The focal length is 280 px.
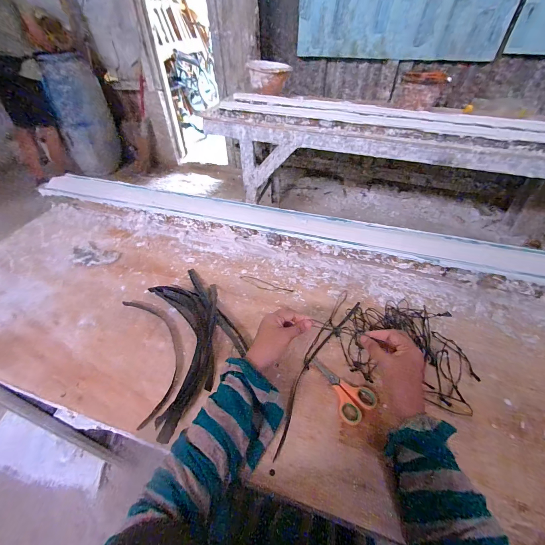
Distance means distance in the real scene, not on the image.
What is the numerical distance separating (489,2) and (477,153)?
33.62 inches

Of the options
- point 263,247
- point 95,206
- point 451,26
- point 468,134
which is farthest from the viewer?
point 451,26

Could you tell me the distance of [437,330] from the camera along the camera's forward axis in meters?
0.527

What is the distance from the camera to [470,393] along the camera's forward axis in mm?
453

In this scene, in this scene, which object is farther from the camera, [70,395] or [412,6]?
[412,6]

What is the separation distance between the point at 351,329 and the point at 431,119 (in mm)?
1155

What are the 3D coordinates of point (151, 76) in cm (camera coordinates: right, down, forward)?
(-100.8, -161.6, 227.0)

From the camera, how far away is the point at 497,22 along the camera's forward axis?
5.105ft

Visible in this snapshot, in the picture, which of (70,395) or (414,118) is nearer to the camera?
(70,395)

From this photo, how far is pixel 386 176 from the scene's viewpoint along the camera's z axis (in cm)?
218.9

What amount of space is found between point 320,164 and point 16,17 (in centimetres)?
223.4

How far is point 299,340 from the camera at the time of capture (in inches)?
20.06

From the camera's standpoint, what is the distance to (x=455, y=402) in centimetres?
44.2

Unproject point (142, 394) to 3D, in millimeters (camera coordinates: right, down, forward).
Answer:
(-212, 199, 438)

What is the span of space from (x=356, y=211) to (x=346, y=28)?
118.6 cm

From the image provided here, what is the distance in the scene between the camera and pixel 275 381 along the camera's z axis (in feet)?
1.509

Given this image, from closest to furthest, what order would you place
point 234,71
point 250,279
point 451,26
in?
point 250,279 < point 451,26 < point 234,71

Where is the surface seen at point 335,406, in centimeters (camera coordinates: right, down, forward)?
(9.8, 21.3, 43.3)

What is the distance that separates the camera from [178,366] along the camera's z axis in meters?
0.475

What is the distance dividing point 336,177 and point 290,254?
6.018 feet

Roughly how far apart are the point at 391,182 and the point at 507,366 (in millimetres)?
1985

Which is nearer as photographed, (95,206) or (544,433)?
(544,433)

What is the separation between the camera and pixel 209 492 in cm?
33.2
